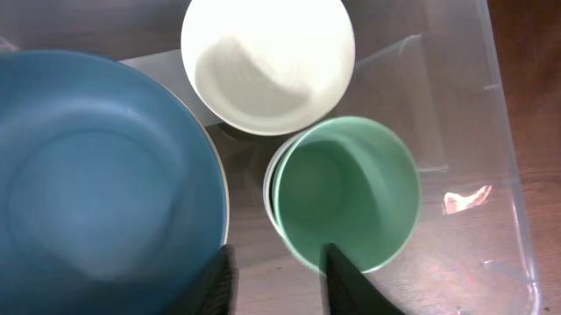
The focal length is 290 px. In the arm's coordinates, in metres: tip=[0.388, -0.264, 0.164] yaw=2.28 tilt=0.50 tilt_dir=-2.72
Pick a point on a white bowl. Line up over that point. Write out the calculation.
White bowl: pixel (267, 48)
Where the gripper would land: (252, 199)
Error right in the image ≈ 0.009 m
Error up in the image ≈ 0.127 m
Image right, in the arm's axes = (cos(yaw), sin(yaw)) = (cos(2.28), sin(2.28)) = (-0.651, 0.759)
Image up, in the arm's axes = (-sin(yaw), cos(yaw)) = (-0.759, -0.651)
Move = error right × image right + error up × image up = 0.009 × (-0.651, 0.759) + 0.127 × (-0.759, -0.651) = (-0.102, -0.076) m
New position = tip + move = (0.388, -0.264) + (-0.102, -0.076) = (0.286, -0.340) m
Length of the move = √((-0.102)² + (-0.076)²) = 0.127 m
Already lined up (within 0.02 m)? 0.127 ≥ 0.02, so no
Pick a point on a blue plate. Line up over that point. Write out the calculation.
Blue plate: pixel (114, 192)
Where the gripper would land: (252, 199)
Error right in the image ≈ -0.109 m
Error up in the image ≈ 0.008 m
Image right, in the arm's axes = (cos(yaw), sin(yaw)) = (cos(2.28), sin(2.28)) = (-0.651, 0.759)
Image up, in the arm's axes = (-sin(yaw), cos(yaw)) = (-0.759, -0.651)
Move = error right × image right + error up × image up = -0.109 × (-0.651, 0.759) + 0.008 × (-0.759, -0.651) = (0.065, -0.088) m
New position = tip + move = (0.388, -0.264) + (0.065, -0.088) = (0.453, -0.352) m
Length of the move = √(0.065² + (-0.088)²) = 0.109 m
Already lined up (within 0.02 m)? 0.109 ≥ 0.02, so no
